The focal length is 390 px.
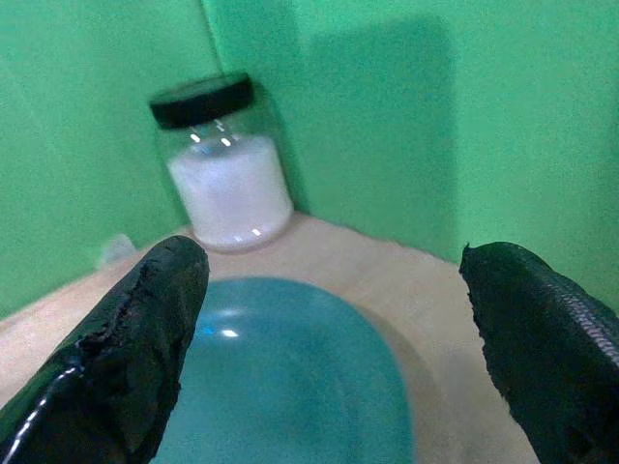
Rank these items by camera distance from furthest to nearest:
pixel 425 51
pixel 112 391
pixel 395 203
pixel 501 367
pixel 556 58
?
1. pixel 395 203
2. pixel 425 51
3. pixel 556 58
4. pixel 501 367
5. pixel 112 391

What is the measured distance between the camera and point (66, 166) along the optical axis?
1.215ft

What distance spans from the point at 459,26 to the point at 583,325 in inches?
7.73

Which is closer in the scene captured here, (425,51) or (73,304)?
(425,51)

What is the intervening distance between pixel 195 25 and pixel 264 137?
148 mm

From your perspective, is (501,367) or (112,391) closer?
(112,391)

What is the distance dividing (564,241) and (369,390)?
0.139 m

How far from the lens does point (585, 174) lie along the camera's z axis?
197 millimetres

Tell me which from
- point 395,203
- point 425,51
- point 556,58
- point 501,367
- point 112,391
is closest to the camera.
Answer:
point 112,391

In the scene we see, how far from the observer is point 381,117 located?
28.2cm

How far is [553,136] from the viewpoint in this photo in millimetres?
200

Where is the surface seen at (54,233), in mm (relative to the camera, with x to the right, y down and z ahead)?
(-246, 6, 379)

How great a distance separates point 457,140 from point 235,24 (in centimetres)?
24.3

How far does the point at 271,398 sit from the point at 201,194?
206 mm

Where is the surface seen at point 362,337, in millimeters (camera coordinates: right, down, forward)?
(30, 62, 219)

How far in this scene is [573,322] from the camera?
6.5 centimetres

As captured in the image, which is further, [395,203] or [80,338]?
[395,203]

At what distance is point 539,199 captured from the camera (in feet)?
0.727

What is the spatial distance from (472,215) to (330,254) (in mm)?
126

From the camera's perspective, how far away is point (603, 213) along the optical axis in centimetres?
19.9

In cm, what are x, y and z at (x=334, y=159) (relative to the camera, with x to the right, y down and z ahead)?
(2.3, -6.0, 34.4)

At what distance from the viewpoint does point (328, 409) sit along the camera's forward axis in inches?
7.92

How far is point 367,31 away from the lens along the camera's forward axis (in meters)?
0.258
